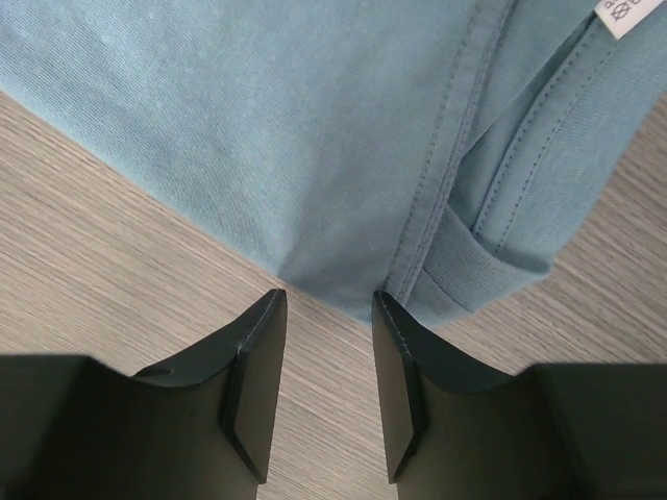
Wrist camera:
Camera-to-small white label at <632, 16> range (centimeters)? Number only. Answer: 10.0
Distance from camera to the spot at pixel <614, 169> minus distance to the spot at pixel <414, 395>: what is it (centimeters)? Number only. Answer: 4.9
camera to the spot at pixel <410, 376> distance pls
Answer in centimeters. Number only. Answer: 7.6
Kindly provide the distance between the small white label at <632, 16> and the ribbed collar at <460, 266>. Answer in centimeters. Number only. Answer: 8.1
Taking depth into account, what's the distance between the spot at pixel <57, 174> and the spot at pixel <414, 395> (centimeters)? Number only. Answer: 15.3
What's the z-distance of the ribbed collar at <460, 266> from the camera (centimeters)? Number only. Answer: 13.9
